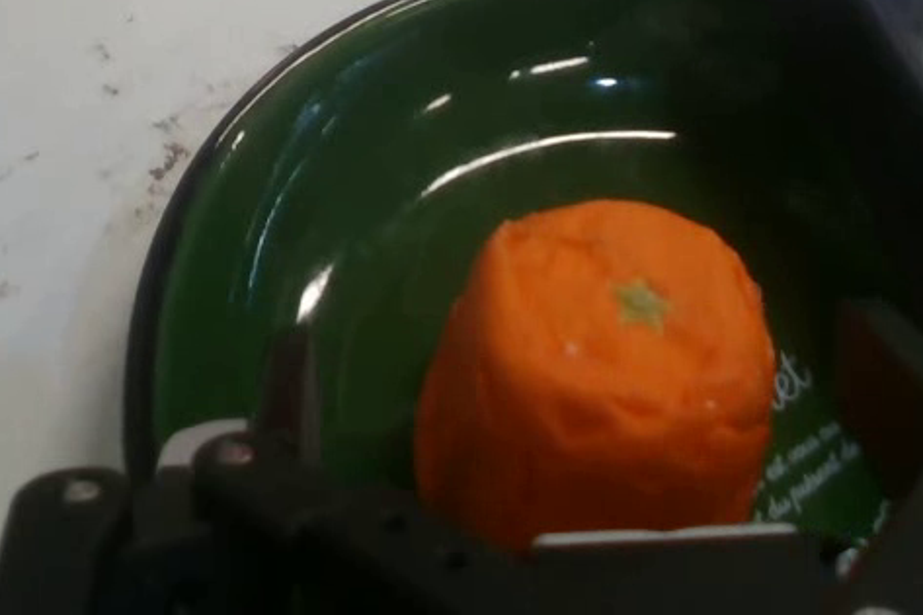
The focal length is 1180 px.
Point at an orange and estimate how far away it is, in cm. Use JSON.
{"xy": [596, 368], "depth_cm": 17.7}
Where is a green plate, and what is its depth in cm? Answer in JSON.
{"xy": [215, 264], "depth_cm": 21.7}
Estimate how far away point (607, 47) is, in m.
0.279
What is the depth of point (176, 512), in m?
0.125
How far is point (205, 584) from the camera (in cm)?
12.2
